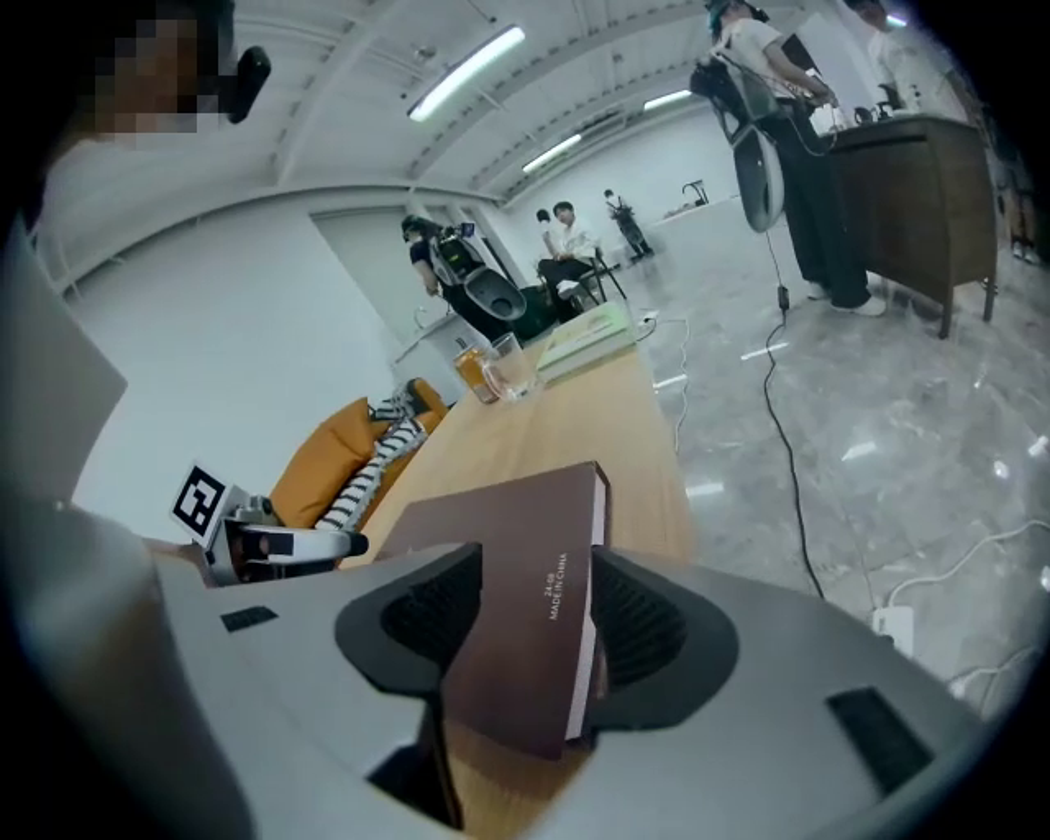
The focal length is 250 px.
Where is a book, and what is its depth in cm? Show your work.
Location: (602, 330)
Endpoints: (539, 361), (631, 318)
Span in the image = √((631 − 539)² + (361 − 318)²) = 102 px
Real span ≈ 17.1 cm
Distance = focal length × real span ÷ span in the image = 250 × 17.1 ÷ 102 = 41.9 cm
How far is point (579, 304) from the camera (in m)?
2.841
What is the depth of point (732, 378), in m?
0.787
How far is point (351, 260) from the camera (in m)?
1.955
